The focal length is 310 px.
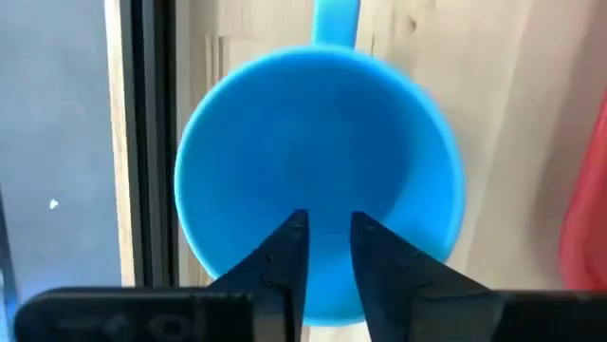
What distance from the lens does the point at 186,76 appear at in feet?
0.596

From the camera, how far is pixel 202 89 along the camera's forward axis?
18.3cm

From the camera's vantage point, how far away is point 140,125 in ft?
0.605

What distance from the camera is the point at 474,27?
15.3 cm

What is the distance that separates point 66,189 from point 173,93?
129.1 cm

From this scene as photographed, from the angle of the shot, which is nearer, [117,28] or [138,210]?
[117,28]

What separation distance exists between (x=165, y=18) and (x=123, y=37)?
0.082 feet

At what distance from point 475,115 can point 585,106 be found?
5.2 centimetres

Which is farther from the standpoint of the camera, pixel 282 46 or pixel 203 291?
pixel 282 46

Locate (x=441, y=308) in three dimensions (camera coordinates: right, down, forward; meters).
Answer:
(0.022, 0.022, 0.050)

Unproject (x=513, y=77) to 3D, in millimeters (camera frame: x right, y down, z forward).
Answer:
(107, -49, 156)

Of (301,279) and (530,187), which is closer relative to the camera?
(301,279)

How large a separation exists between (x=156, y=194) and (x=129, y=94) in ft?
0.203

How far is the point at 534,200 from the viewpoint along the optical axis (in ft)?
0.554

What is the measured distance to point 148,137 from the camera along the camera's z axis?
7.23 inches

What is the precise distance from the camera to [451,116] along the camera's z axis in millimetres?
165

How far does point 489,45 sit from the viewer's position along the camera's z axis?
15.4cm

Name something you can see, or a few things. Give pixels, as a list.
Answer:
- blue cup (322,134)
